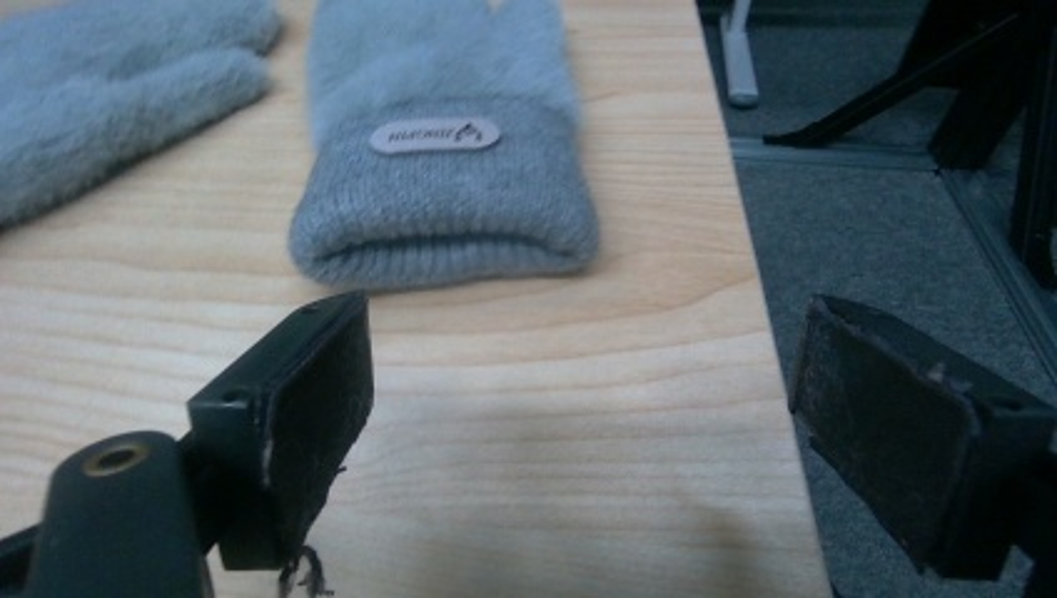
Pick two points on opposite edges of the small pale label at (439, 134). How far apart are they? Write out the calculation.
Actual size: about 3.8 cm
Opposite edges: (369, 137), (499, 132)
Size in pixels = sqrt((499 - 369)^2 + (137 - 132)^2) = 130 px
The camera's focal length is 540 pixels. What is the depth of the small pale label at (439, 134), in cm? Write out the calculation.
Depth = focal length * actual size / size in pixels = 540 * 3.8 / 130 = 15.8 cm
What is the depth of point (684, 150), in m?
0.204
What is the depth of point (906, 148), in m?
1.240
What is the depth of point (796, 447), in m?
0.126
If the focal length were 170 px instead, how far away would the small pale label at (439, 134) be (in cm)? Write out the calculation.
Depth = focal length * actual size / size in pixels = 170 * 3.8 / 130 = 5.0 cm
